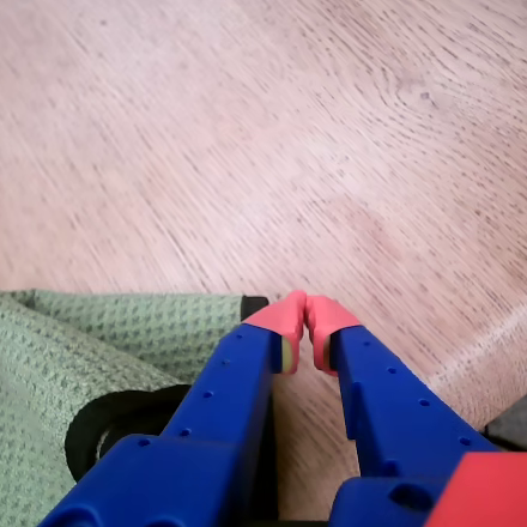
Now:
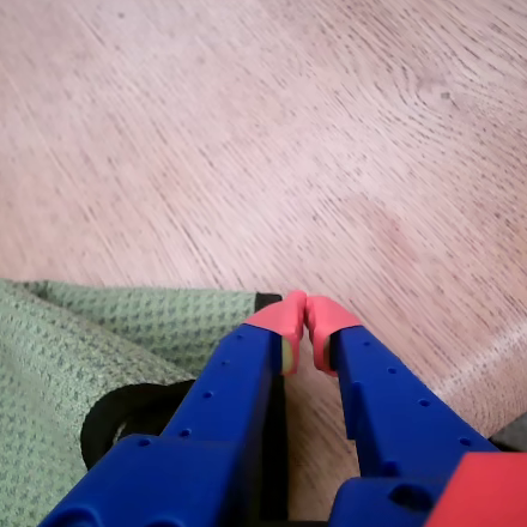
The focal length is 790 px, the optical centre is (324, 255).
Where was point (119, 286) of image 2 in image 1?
[106, 293]
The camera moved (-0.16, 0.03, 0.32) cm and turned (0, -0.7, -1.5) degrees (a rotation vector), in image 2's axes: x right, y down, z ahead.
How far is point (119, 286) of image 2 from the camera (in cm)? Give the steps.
In image 1: (106, 293)
Lens distortion: small
With the camera's turn undone = (106, 293) rotated by (0, 0.7, 1.5) degrees = (115, 287)
Parallax in x = 115 − 119 = -4 px, too small to triangulate
Estimated depth ≈ 25.3 cm
